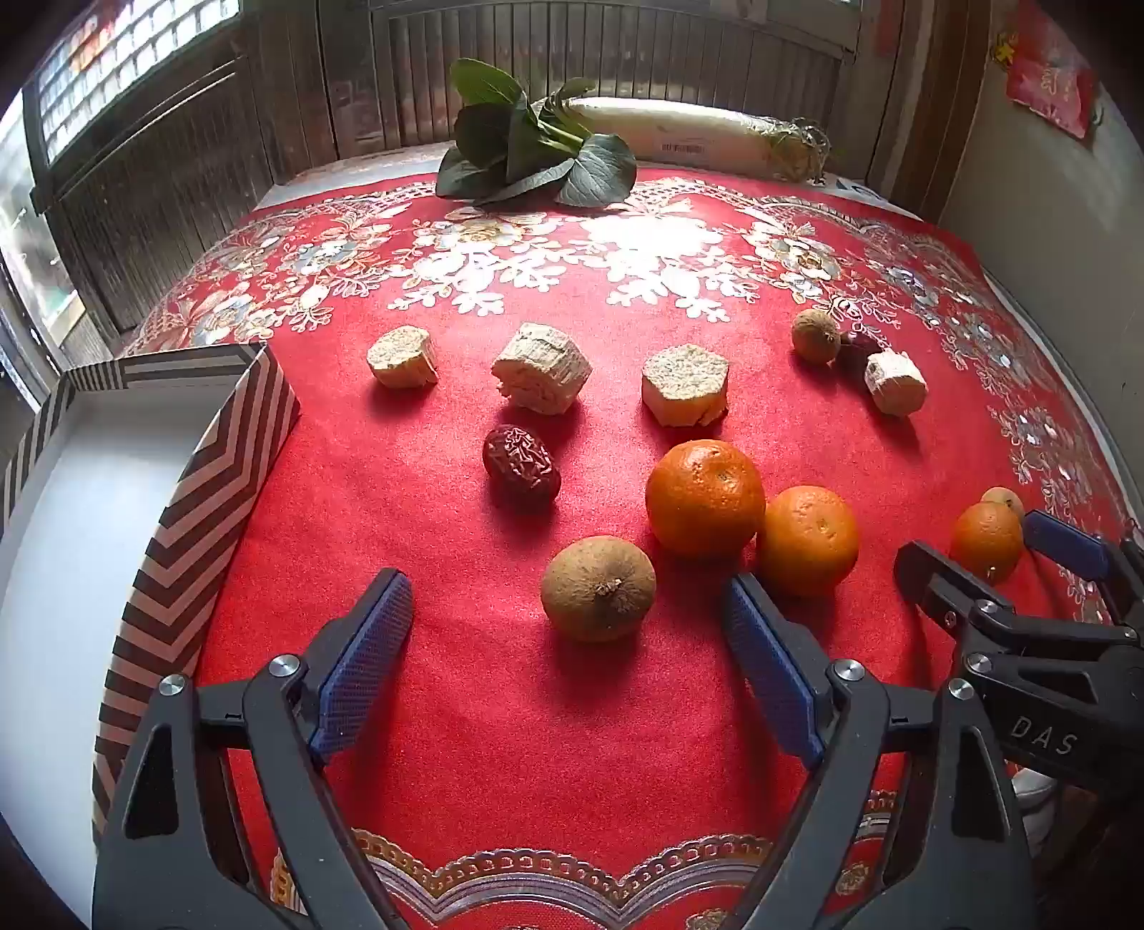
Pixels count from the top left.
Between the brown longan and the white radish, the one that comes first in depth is the brown longan.
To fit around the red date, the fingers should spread 1.7 cm.
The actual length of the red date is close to 2.8 cm.
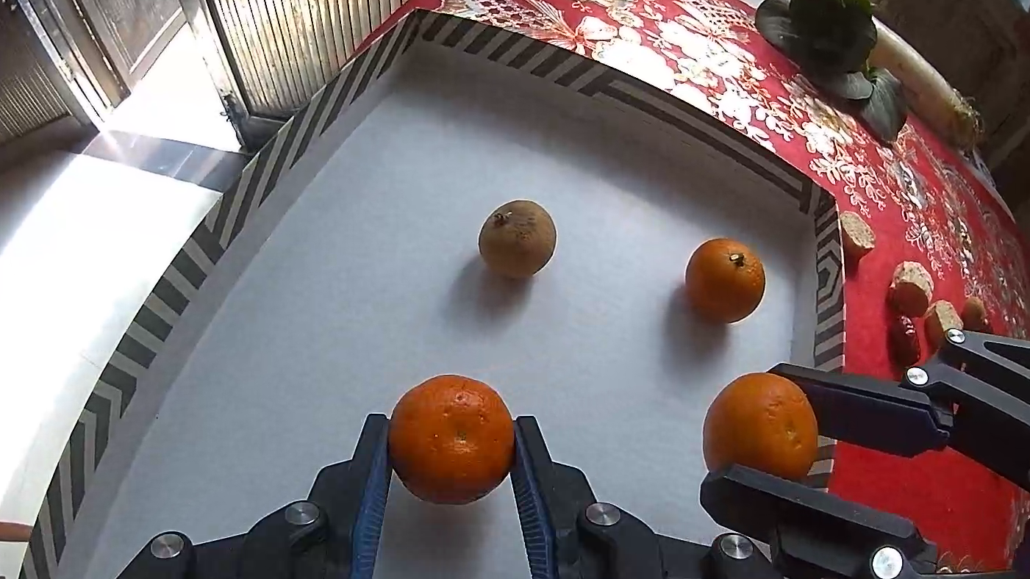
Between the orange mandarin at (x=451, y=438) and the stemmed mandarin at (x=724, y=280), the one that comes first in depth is the orange mandarin.
